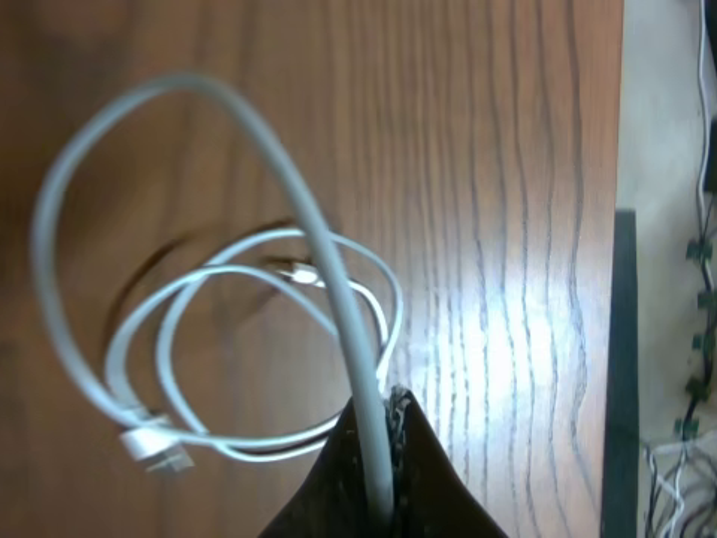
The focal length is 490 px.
From this vantage point, how far off is the surface at (572, 339) (metres)? Leave out the unit.
0.25
Find how much deeper the surface at (632, 389) is than the surface at (478, 32) in this image. Report lengths in metres. Leave out the unit.
1.05
For this image, determine the depth of the surface at (683, 227). Report lengths in metres. Leave out the unit.
1.25
How much farther off is the surface at (711, 423) than the surface at (178, 493) (metres)? Leave out the unit.
1.14
For this image, determine the depth of the surface at (674, 227). Report lengths in metres. Leave out the unit.
1.24
Using depth, how far is the surface at (478, 32) from the surface at (572, 339) (metres)? Leave out the unit.
0.16
